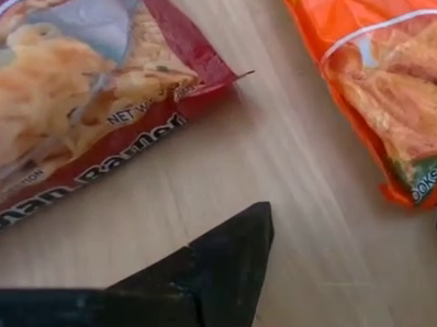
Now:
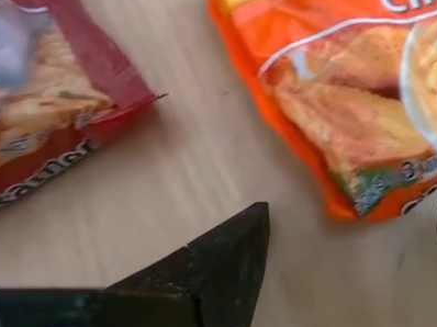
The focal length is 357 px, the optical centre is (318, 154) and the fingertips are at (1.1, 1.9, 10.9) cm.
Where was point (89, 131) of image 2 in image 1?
[181, 105]
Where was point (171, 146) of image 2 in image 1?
[252, 125]
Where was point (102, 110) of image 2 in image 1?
[194, 85]
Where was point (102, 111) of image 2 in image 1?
[194, 86]
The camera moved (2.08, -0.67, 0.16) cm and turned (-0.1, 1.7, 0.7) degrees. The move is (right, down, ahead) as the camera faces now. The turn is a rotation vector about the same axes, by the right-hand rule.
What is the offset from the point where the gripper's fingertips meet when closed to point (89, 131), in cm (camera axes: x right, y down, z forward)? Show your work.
In image 1: (181, 105)
Lens distortion: small
With the camera's turn undone = (181, 105) rotated by (0.1, -1.7, -0.7) degrees = (168, 106)
Parallax in x = 168 − 89 = 79 px
Pixels from centre = 168 − 318 = -150 px
Depth = (focal length × move right − pixels from centre × move ahead) / parallax = (357 × 2.08 − (-150) × 0.16) / 79 = (742.56 − (-24)) / 79 = 766.56 / 79 = 9.7 cm
Right of the camera = (x − centre x) × depth / focal length = (89 − 318) × 9.7 / 357 = -6.2 cm
Down from the camera = (y − centre y) × depth / focal length = (131 − 154) × 9.7 / 357 = -0.6 cm
From the fingertips = (right, down, depth) − fingertips = (-6.2, -0.6, 9.7) − (1.1, 1.9, 10.9) = (-7.3, -2.5, -1.2) cm
If I closed now, would that point be between the fingertips? no
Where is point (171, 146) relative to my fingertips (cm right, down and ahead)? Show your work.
In image 1: (252, 125)
Lens distortion: small
With the camera's turn undone = (252, 125) rotated by (0.1, -1.7, -0.7) degrees = (241, 125)
Parallax in x = 241 − 171 = 70 px
Pixels from centre = 241 − 318 = -77 px
Depth = (focal length × move right − pixels from centre × move ahead) / parallax = (357 × 2.08 − (-77) × 0.16) / 70 = (742.56 − (-12.32)) / 70 = 754.88 / 70 = 10.8 cm
Right of the camera = (x − centre x) × depth / focal length = (171 − 318) × 10.8 / 357 = -4.4 cm
Down from the camera = (y − centre y) × depth / focal length = (146 − 154) × 10.8 / 357 = -0.2 cm
From the fingertips = (right, down, depth) − fingertips = (-4.4, -0.2, 10.8) − (1.1, 1.9, 10.9) = (-5.5, -2.1, -0.1) cm
If I closed now, would that point be between the fingertips? no
